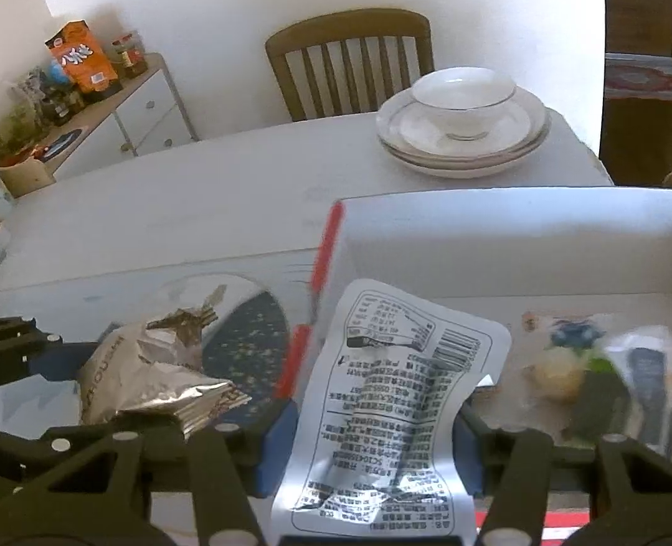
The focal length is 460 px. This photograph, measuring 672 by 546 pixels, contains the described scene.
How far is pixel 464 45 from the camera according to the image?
1130 mm

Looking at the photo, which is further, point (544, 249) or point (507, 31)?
point (507, 31)

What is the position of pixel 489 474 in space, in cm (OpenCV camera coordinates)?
(3.4, 4.5, 9.3)

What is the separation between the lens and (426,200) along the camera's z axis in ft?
1.046

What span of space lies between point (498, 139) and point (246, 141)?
15.31 inches

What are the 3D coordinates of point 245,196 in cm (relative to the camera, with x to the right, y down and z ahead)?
(-11.6, -9.8, 58.3)

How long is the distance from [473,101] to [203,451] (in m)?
0.482

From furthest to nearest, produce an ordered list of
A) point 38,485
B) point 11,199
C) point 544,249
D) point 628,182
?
point 628,182 > point 11,199 > point 544,249 > point 38,485

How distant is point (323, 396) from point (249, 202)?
45.4cm

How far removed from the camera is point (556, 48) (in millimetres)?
1075

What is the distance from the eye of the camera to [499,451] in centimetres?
9.5

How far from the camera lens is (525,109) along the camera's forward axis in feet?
1.635

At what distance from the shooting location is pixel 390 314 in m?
0.170

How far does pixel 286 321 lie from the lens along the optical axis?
0.415 meters

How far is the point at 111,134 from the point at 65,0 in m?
0.603

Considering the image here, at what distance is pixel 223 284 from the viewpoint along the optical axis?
0.474m

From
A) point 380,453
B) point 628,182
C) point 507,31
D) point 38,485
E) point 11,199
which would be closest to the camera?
point 38,485

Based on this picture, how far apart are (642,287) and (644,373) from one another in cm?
17.0

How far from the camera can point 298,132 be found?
67.4 centimetres

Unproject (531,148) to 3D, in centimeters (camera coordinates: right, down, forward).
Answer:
(20.1, -13.3, 44.3)

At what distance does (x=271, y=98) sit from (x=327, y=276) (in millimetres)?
1194

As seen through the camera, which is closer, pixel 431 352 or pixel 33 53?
pixel 431 352

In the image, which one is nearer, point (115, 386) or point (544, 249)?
point (115, 386)
